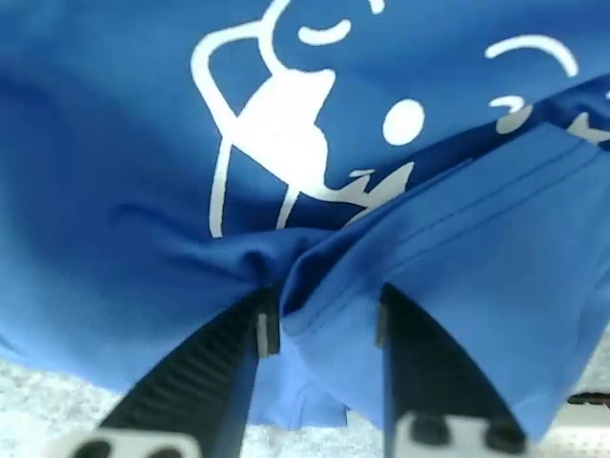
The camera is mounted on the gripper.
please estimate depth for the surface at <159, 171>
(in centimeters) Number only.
11.5
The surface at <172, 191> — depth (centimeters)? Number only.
11.9
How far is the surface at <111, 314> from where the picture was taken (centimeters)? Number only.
11.3
